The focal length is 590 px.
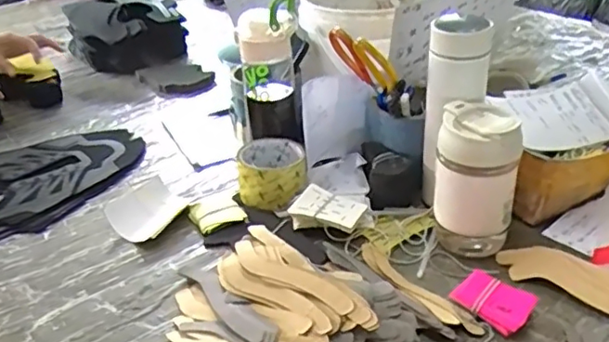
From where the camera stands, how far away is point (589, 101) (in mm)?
755

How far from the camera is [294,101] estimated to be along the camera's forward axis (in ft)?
2.472

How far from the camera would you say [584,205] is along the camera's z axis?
0.701 metres

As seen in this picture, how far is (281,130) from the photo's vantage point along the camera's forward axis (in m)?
0.798

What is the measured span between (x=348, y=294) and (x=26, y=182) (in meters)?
0.531

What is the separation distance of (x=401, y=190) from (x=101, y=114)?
23.06 inches

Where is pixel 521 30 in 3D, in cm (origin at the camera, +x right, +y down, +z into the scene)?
(43.8, -28.4, 119.2)

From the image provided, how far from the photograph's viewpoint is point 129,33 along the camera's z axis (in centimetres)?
113.1

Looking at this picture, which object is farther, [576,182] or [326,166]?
[326,166]

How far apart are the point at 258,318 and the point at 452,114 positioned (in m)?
0.283

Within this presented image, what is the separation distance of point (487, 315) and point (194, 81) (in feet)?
2.424

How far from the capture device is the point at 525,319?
0.546 meters

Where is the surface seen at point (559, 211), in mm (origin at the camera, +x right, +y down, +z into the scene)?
(297, 47, 687)

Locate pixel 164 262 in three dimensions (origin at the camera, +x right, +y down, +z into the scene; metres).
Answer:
(-0.159, 0.104, 0.672)

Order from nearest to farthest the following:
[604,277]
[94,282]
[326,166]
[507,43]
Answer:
[604,277] → [94,282] → [326,166] → [507,43]

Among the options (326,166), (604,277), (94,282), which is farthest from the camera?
(326,166)

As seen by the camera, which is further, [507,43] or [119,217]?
[507,43]

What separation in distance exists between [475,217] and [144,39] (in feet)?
2.588

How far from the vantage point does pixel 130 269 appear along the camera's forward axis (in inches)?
26.05

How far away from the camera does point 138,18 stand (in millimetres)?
1151

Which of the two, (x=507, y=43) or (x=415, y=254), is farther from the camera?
(x=507, y=43)

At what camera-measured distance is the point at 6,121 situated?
104.0 cm

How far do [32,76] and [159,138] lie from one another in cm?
40.5
